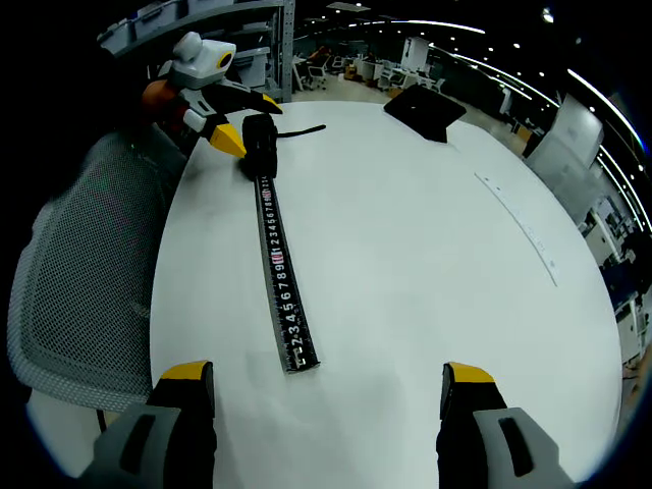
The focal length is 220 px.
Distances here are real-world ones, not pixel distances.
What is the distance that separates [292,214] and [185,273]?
0.137 metres

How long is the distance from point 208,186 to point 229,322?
0.674 ft

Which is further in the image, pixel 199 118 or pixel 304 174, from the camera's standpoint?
pixel 304 174

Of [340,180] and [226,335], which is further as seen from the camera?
[340,180]

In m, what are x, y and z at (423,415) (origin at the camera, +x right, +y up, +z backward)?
(0.081, -0.134, -0.134)

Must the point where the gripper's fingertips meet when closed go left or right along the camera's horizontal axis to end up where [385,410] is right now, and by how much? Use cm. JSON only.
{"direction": "right", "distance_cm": 4.3}

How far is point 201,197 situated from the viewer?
0.836ft

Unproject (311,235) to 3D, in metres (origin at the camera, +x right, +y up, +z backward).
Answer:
(-0.017, 0.023, -0.226)

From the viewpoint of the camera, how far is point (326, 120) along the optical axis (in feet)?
1.356

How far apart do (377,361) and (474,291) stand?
0.454 feet

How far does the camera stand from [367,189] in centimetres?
27.4

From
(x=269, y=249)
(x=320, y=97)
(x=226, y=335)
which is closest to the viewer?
(x=226, y=335)

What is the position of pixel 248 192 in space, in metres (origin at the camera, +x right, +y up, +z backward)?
(-0.105, 0.086, -0.261)

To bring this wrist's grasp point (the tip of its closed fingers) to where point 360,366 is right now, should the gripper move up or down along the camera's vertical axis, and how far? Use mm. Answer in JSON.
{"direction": "down", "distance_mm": 26}

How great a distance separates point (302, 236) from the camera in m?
0.225

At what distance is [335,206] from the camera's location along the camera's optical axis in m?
0.253

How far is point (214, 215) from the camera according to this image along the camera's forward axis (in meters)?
0.237

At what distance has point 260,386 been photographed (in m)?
0.143

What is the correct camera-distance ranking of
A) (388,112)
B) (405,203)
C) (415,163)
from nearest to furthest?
(405,203) < (415,163) < (388,112)

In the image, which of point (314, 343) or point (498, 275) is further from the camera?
point (498, 275)

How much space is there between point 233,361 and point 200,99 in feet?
0.949

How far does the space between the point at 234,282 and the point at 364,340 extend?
0.423ft

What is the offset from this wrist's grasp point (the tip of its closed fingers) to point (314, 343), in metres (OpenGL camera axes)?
(-0.015, -0.009, -0.041)

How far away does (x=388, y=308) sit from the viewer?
0.616ft

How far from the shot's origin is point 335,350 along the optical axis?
0.165 metres

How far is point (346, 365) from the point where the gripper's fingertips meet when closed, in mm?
43

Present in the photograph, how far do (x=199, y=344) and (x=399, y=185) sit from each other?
0.310 metres
